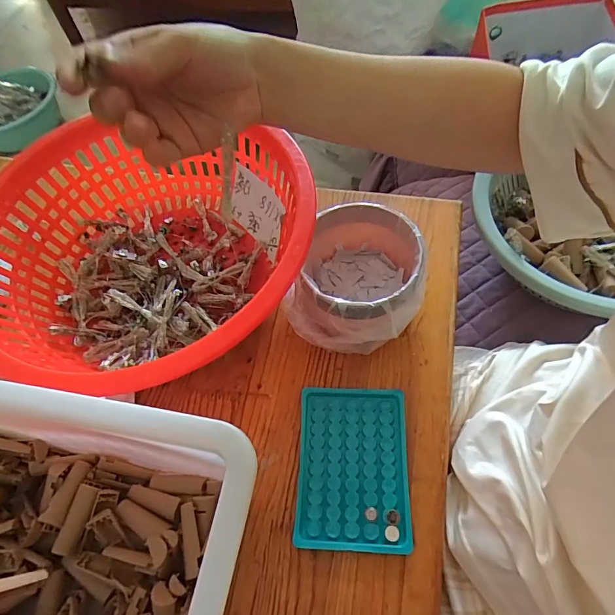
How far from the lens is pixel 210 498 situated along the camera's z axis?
319 mm

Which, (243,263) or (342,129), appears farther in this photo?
(243,263)

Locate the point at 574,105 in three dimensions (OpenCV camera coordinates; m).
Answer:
(0.160, -0.121, 0.248)

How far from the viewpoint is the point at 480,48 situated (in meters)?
0.700

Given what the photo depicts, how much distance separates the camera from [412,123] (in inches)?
11.39

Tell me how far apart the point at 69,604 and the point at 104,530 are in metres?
0.053

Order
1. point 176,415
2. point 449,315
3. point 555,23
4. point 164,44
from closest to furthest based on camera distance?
1. point 164,44
2. point 176,415
3. point 449,315
4. point 555,23

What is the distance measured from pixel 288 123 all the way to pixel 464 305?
0.359 meters

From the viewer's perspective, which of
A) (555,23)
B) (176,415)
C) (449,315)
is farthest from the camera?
(555,23)

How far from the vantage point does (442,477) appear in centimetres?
35.4

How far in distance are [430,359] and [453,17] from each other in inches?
25.22

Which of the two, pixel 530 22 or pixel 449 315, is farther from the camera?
pixel 530 22

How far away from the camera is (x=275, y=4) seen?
1.380 meters

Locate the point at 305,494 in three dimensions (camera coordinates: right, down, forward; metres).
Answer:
(-0.002, 0.161, 0.353)

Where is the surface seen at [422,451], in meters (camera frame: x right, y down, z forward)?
(0.102, 0.128, 0.364)

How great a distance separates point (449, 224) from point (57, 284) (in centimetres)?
44.8

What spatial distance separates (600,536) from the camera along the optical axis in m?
0.251

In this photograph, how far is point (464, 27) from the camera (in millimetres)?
710

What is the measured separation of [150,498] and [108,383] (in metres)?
0.112

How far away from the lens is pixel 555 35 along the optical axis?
2.207ft

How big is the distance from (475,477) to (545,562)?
0.081 meters

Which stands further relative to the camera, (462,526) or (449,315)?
(449,315)

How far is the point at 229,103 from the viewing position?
0.257m
